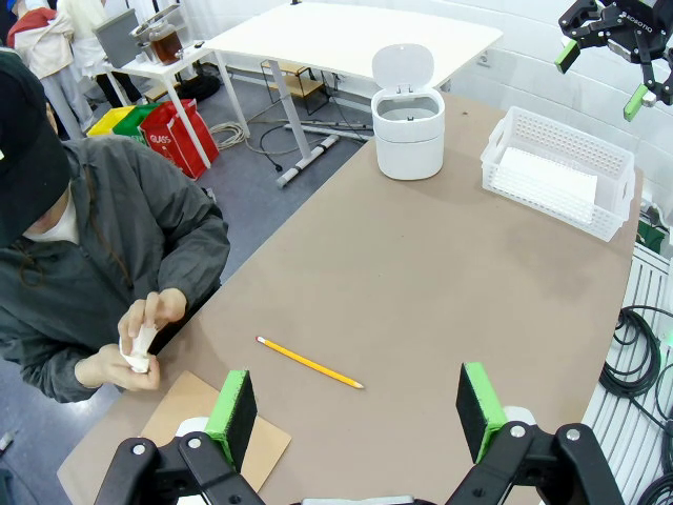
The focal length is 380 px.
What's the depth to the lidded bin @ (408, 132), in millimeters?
623 mm
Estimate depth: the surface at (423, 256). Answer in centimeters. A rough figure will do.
61 cm
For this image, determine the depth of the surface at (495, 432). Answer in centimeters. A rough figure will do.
10 cm
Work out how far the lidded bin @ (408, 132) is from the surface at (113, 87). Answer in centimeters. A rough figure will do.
333 cm
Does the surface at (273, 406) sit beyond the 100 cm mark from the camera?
no
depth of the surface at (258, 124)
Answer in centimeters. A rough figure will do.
261 cm
